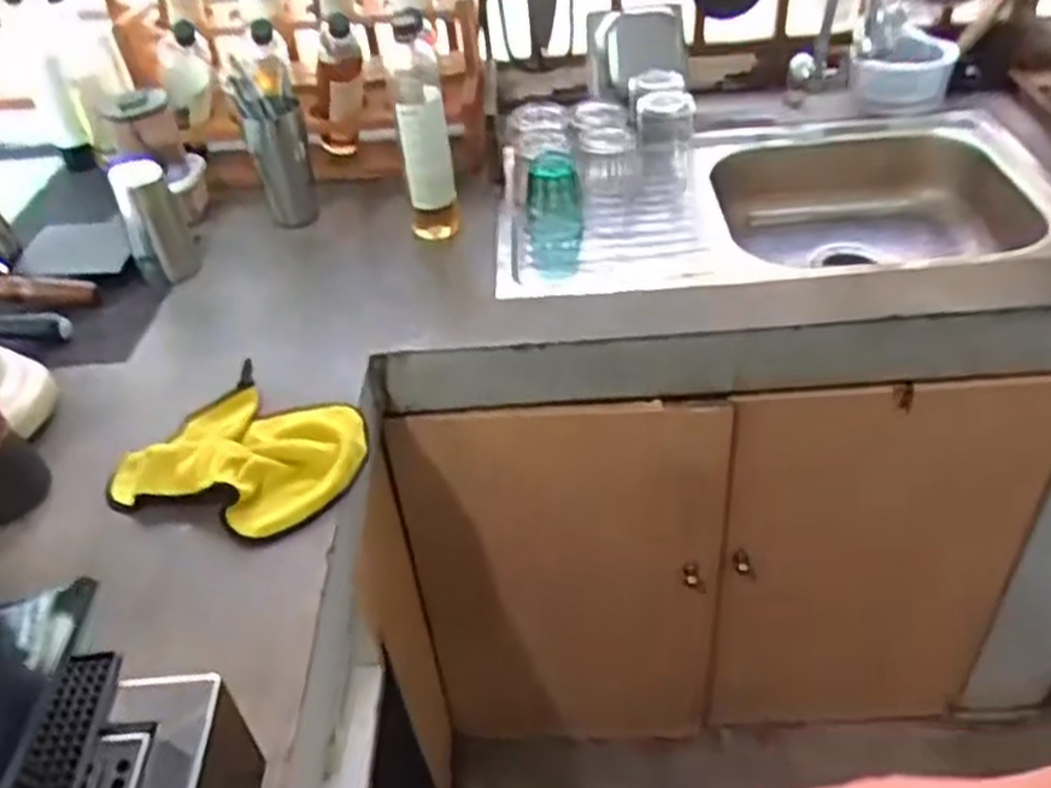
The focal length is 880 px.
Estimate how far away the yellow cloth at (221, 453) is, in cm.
86.2
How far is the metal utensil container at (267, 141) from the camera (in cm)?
120.6
